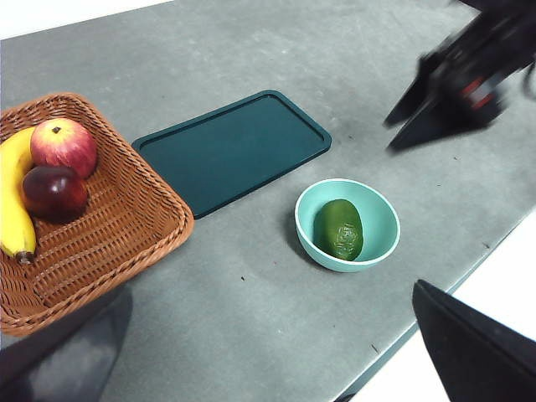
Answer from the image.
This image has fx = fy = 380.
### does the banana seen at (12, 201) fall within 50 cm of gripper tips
yes

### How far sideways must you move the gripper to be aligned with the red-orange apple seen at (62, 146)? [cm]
Around 24 cm to the left.

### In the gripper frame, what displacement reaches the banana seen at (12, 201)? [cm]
You'd move 28 cm to the left, 7 cm down and 28 cm forward.

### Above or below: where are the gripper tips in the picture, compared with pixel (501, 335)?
In the picture, the gripper tips are above pixel (501, 335).

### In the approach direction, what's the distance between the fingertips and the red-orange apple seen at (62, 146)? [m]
0.32 m along the approach axis.

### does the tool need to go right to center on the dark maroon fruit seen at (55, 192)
no

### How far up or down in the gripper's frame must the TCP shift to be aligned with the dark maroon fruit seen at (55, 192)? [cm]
Move 6 cm down.

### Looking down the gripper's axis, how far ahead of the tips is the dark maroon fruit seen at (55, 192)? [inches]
Approximately 11 in.

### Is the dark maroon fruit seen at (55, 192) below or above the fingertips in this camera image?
In the camera image, the dark maroon fruit seen at (55, 192) is above the fingertips.

